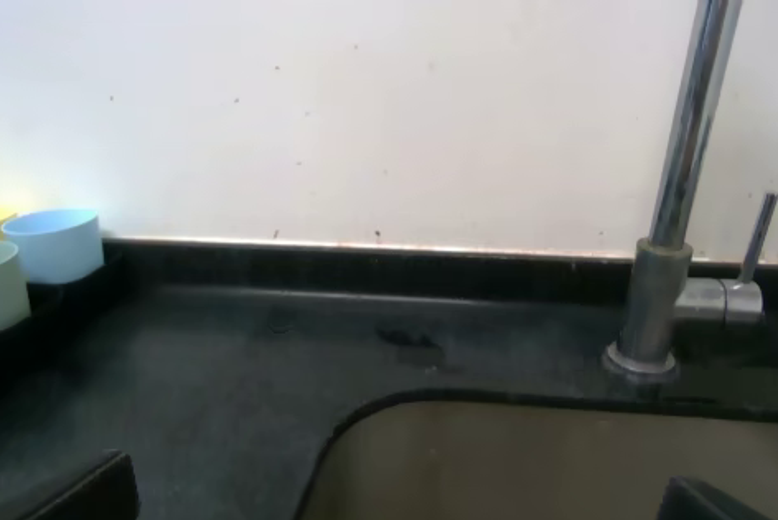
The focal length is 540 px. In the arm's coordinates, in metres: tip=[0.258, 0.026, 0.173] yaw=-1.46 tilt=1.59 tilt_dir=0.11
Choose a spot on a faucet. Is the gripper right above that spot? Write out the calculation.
Faucet: at (668, 297)
Where the gripper would land: below the image
Gap right in the image: about 0.179 m
Gap up in the image: about 0.270 m
Image right, in the arm's axes = (cos(yaw), sin(yaw)) = (cos(-1.46), sin(-1.46)) = (0.111, -0.994)
Image up, in the arm's axes = (-sin(yaw), cos(yaw)) = (0.994, 0.111)
Move = gap right * image right + gap up * image up = 0.179 * (0.111, -0.994) + 0.270 * (0.994, 0.111) = (0.288, -0.148) m
New position = tip + move = (0.258, 0.026) + (0.288, -0.148) = (0.546, -0.122) m
Length of the move = sqrt(0.288^2 + (-0.148)^2) = 0.324 m
Lined up (within 0.02 m)? 0.324 >= 0.02, so no
